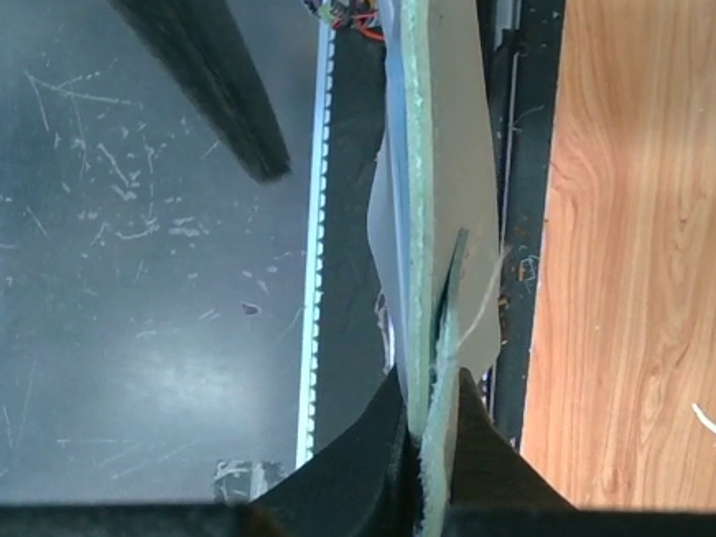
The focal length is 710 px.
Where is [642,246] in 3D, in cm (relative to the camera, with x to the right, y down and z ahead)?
(16.4, -1.3, 38.9)

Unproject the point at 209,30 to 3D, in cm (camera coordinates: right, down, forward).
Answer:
(-1.8, -3.0, 9.5)

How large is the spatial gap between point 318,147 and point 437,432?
1.297 ft

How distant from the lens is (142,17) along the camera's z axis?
8.9 centimetres

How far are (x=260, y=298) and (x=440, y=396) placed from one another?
1.339ft

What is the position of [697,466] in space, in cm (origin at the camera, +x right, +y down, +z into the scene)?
(19.3, 11.3, 37.6)

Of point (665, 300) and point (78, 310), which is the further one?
point (78, 310)

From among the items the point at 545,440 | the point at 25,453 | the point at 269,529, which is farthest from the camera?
the point at 25,453

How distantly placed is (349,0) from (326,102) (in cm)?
6.6

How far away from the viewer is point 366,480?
0.085 metres

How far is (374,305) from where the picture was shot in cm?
46.1

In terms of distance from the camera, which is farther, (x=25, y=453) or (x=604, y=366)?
(x=25, y=453)

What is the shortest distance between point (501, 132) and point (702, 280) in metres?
0.147

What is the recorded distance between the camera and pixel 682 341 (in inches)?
14.94

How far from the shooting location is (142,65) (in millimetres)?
538

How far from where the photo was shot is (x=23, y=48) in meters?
0.585

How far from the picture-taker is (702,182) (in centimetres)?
37.4

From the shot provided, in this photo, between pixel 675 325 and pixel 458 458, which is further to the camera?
pixel 675 325

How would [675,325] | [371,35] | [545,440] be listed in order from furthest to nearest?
[371,35] → [545,440] → [675,325]

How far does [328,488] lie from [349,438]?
0.019 metres

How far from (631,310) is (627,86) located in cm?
12.9

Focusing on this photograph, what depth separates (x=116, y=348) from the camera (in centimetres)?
55.3

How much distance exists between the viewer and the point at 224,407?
0.513m
